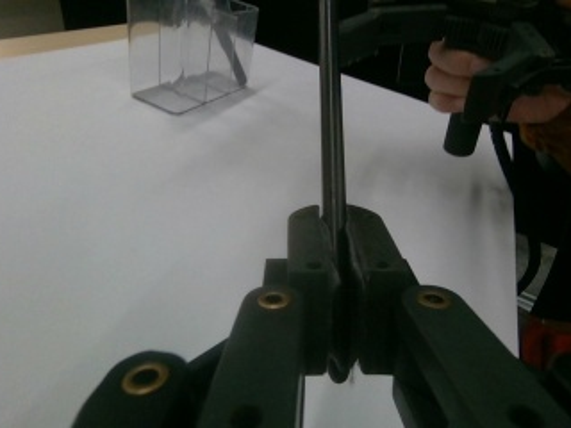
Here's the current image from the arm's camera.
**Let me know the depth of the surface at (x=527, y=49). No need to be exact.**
19 centimeters

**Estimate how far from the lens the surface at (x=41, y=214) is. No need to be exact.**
23 centimeters

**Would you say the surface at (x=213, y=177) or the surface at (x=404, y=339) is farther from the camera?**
the surface at (x=213, y=177)

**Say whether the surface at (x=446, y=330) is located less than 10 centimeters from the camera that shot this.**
yep

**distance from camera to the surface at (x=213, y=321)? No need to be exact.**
20 centimeters

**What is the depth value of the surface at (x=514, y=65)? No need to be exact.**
17 centimeters

